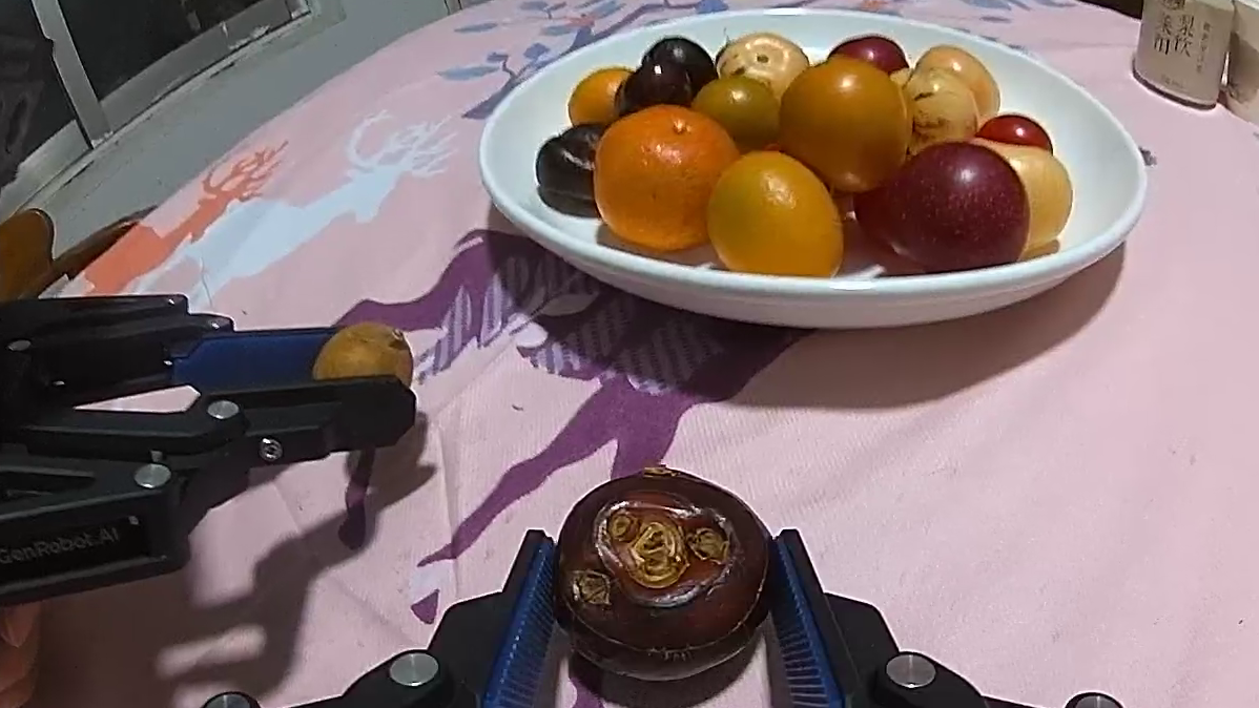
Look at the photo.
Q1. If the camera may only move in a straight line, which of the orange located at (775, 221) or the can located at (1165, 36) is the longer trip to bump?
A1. The can

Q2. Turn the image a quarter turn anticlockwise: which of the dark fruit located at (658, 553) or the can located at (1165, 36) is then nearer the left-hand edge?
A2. The can

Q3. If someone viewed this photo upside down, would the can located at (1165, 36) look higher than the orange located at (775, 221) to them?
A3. No

